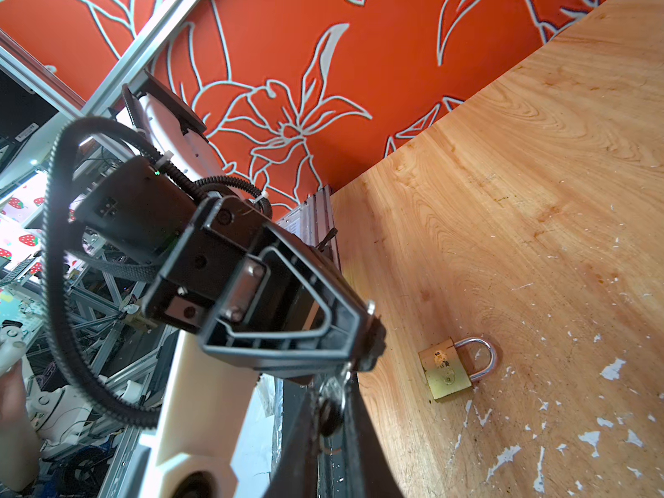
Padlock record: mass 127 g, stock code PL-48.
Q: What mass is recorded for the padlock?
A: 127 g
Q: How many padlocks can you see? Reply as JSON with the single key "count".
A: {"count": 1}
Q: Depth estimate for the spot seen at (x=330, y=406), please. Give it in centimetres.
A: 9 cm
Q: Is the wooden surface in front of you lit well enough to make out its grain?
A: Yes, it is brightly lit and the grain shows clearly.
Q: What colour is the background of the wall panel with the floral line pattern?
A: Orange-red
